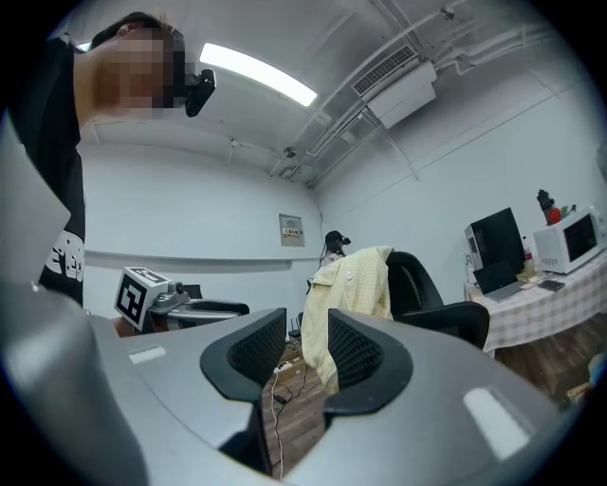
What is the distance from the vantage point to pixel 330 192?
2.695 m

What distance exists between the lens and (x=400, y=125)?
5.131 ft

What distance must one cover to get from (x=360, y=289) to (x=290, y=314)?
82.33 inches

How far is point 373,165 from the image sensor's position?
6.508 feet

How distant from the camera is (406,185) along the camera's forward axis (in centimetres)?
160.3

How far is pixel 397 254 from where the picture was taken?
0.273 metres

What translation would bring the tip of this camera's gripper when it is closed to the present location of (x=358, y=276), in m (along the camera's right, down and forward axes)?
(0.105, 0.015, 0.144)

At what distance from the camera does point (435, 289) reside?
0.242 metres

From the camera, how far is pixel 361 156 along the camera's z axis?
2130 mm

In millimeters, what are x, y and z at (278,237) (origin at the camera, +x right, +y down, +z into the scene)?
(-436, -29, 2222)

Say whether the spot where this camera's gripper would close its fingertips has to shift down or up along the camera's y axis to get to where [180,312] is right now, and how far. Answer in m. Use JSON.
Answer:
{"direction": "down", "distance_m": 0.041}

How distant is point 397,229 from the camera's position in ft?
5.593

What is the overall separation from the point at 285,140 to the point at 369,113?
4.564ft

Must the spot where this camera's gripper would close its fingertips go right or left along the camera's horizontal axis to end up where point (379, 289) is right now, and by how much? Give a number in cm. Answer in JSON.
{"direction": "right", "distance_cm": 12.8}

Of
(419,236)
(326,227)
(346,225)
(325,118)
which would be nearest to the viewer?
(419,236)

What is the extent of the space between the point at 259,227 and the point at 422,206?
2.229 metres

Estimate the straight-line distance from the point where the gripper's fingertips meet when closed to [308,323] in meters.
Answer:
0.268

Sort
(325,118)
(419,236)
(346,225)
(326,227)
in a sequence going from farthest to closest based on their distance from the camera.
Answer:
(326,227)
(346,225)
(325,118)
(419,236)

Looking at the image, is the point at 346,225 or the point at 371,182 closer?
the point at 371,182

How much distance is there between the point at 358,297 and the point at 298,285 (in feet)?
6.978

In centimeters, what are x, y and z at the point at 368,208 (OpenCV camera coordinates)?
(96.0, -48.1, 207.0)

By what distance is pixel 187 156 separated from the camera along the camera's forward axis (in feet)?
5.395

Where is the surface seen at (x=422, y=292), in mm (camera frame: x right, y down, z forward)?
(255, 117, 251)

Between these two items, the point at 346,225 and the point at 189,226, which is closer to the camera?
the point at 189,226

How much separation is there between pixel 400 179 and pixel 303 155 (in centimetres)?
166.9

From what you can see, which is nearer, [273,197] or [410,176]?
[410,176]

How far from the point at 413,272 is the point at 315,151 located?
8.155 feet
